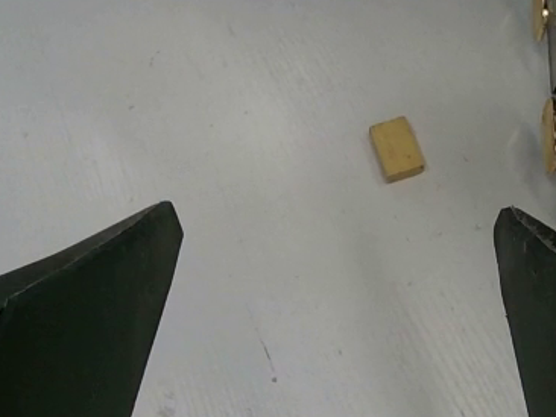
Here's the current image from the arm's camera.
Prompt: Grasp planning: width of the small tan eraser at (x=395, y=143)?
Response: 23 millimeters

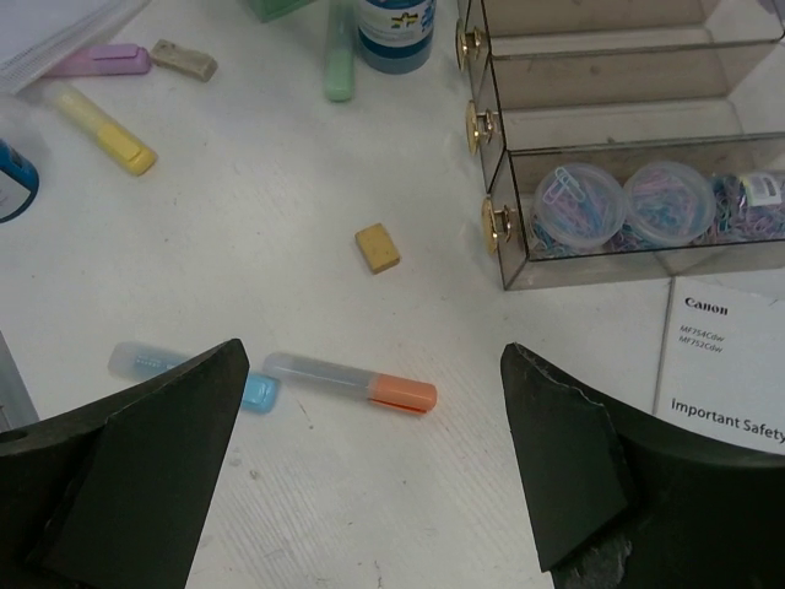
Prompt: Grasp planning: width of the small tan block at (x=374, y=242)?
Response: 24 millimeters

